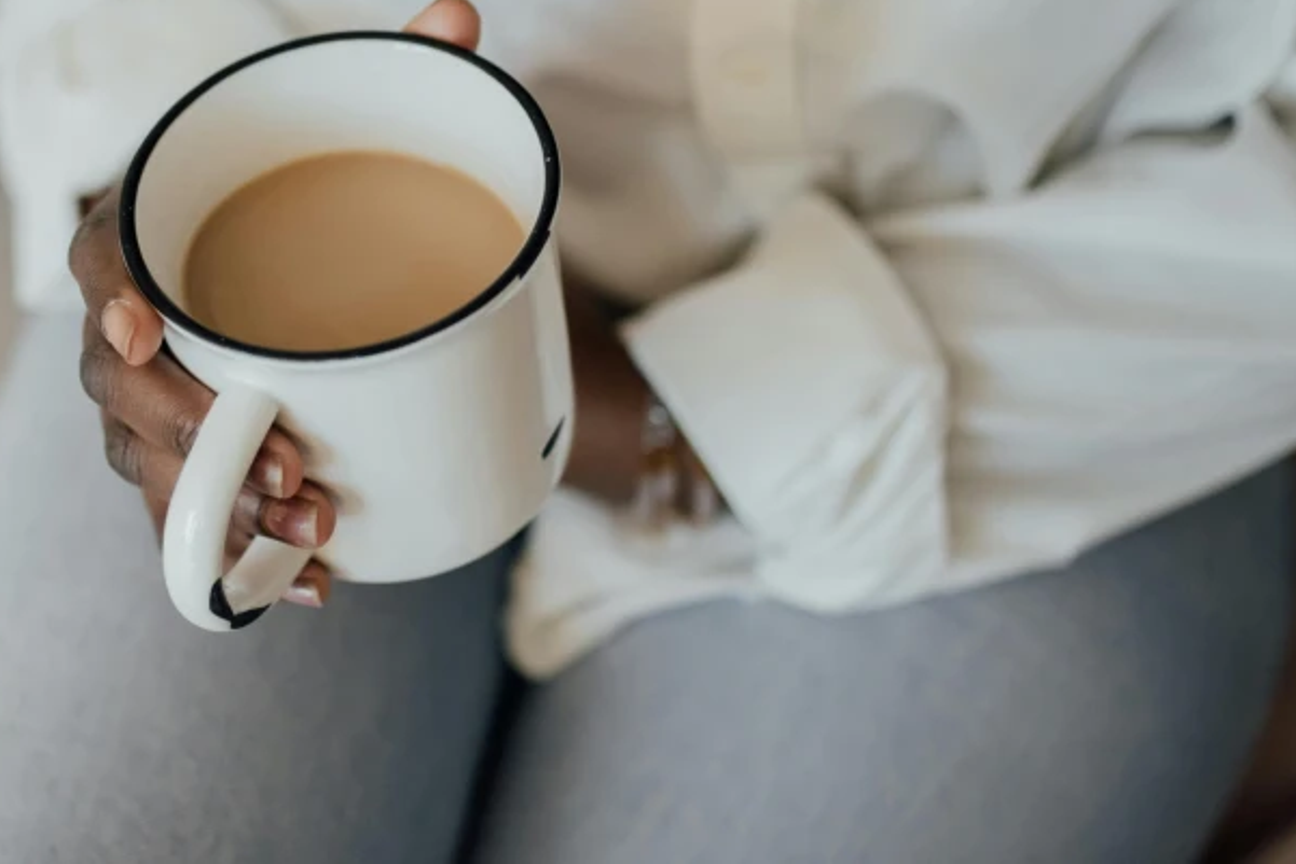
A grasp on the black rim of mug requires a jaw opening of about 8 centimetres.
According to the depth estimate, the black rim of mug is 41 centimetres from the camera.
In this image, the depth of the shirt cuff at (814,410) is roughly 56 centimetres.
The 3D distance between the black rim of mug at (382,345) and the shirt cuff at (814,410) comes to 18 centimetres.
